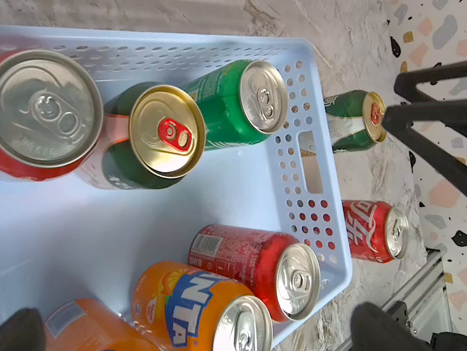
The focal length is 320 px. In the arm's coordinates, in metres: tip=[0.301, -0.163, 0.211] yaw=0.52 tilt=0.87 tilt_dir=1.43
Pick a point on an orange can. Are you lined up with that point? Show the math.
Orange can: at (200, 313)
Going straight down, the gripper lands at: (49, 249)
Gap right in the picture ≈ 0.073 m
Gap up in the picture ≈ -0.033 m
Picture right, in the arm's axes = (cos(yaw), sin(yaw)) = (cos(0.52), sin(0.52)) = (0.868, 0.497)
Picture up, in the arm's axes = (-sin(yaw), cos(yaw)) = (-0.497, 0.868)
Move = gap right × picture right + gap up × picture up = 0.073 × (0.868, 0.497) + (-0.033) × (-0.497, 0.868) = (0.080, 0.008) m
Target = tip + move = (0.301, -0.163) + (0.080, 0.008) = (0.381, -0.155) m
Distance to move = √(0.080² + 0.008²) = 0.080 m
Lined up (within 0.02 m)? 0.080 ≥ 0.02, so no
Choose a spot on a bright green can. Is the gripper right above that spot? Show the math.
Bright green can: at (241, 98)
Going straight down, the gripper lands at: (49, 249)
Gap right in the picture ≈ 0.098 m
Gap up in the picture ≈ 0.103 m
Picture right, in the arm's axes = (cos(yaw), sin(yaw)) = (cos(0.52), sin(0.52)) = (0.868, 0.497)
Picture up, in the arm's axes = (-sin(yaw), cos(yaw)) = (-0.497, 0.868)
Move = gap right × picture right + gap up × picture up = 0.098 × (0.868, 0.497) + 0.103 × (-0.497, 0.868) = (0.034, 0.138) m
Target = tip + move = (0.301, -0.163) + (0.034, 0.138) = (0.335, -0.025) m
Distance to move = √(0.034² + 0.138²) = 0.142 m
Lined up (within 0.02 m)? 0.142 ≥ 0.02, so no
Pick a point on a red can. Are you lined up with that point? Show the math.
Red can: at (263, 258)
Going straight down, the gripper lands at: (49, 249)
Gap right in the picture ≈ 0.133 m
Gap up in the picture ≈ -0.006 m
Picture right, in the arm's axes = (cos(yaw), sin(yaw)) = (cos(0.52), sin(0.52)) = (0.868, 0.497)
Picture up, in the arm's axes = (-sin(yaw), cos(yaw)) = (-0.497, 0.868)
Move = gap right × picture right + gap up × picture up = 0.133 × (0.868, 0.497) + (-0.006) × (-0.497, 0.868) = (0.118, 0.061) m
Target = tip + move = (0.301, -0.163) + (0.118, 0.061) = (0.419, -0.102) m
Distance to move = √(0.118² + 0.061²) = 0.133 m
Lined up (within 0.02 m)? 0.133 ≥ 0.02, so no
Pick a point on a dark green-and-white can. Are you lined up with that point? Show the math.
Dark green-and-white can: at (354, 110)
Going straight down, the gripper lands at: (49, 249)
Gap right in the picture ≈ 0.269 m
Gap up in the picture ≈ 0.124 m
Picture right, in the arm's axes = (cos(yaw), sin(yaw)) = (cos(0.52), sin(0.52)) = (0.868, 0.497)
Picture up, in the arm's axes = (-sin(yaw), cos(yaw)) = (-0.497, 0.868)
Move = gap right × picture right + gap up × picture up = 0.269 × (0.868, 0.497) + 0.124 × (-0.497, 0.868) = (0.172, 0.241) m
Target = tip + move = (0.301, -0.163) + (0.172, 0.241) = (0.473, 0.078) m
Distance to move = √(0.172² + 0.241²) = 0.296 m
Lined up (within 0.02 m)? 0.296 ≥ 0.02, so no
